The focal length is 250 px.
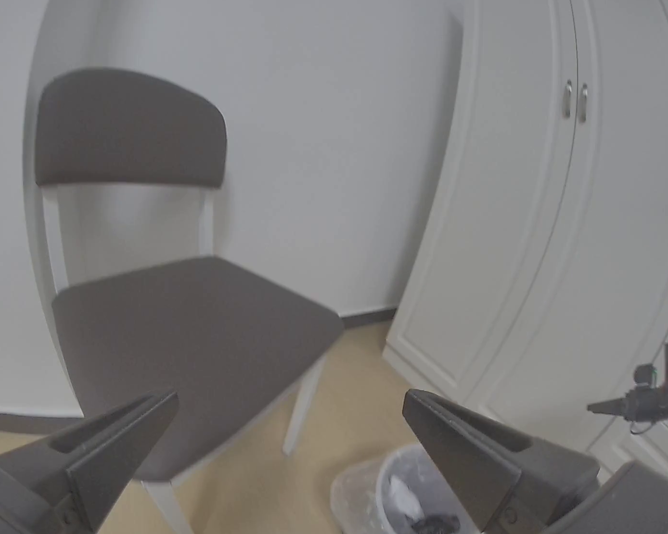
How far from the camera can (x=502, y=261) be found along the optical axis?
67.9cm

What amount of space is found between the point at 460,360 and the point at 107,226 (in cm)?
113.2

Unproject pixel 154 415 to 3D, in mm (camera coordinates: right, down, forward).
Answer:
(-61, 54, 65)

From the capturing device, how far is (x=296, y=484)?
0.480 meters

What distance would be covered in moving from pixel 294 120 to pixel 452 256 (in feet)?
2.158

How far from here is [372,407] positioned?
791 mm

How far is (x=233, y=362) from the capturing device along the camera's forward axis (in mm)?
265

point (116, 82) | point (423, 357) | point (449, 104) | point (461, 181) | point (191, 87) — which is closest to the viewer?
point (116, 82)

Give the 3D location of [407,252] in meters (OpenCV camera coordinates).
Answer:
(0.362, -0.072, 1.224)

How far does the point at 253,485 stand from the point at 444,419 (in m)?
0.640

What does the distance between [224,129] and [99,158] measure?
286 millimetres

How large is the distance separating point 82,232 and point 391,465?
2.913 feet

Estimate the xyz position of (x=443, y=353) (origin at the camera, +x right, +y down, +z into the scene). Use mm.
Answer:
(391, 296, 827)

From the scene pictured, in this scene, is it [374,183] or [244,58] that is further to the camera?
[374,183]

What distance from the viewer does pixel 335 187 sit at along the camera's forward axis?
84.4 cm

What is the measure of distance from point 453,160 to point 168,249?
3.097ft

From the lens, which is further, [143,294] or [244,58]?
[244,58]

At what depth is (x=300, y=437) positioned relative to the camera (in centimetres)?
61.7

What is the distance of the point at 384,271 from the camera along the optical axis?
1.177 metres

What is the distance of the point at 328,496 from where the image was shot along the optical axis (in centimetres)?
47.2

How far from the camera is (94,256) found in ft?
1.549

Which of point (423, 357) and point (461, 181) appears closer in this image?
point (461, 181)

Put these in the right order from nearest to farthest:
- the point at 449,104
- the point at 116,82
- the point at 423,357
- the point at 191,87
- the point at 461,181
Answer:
1. the point at 116,82
2. the point at 191,87
3. the point at 461,181
4. the point at 423,357
5. the point at 449,104
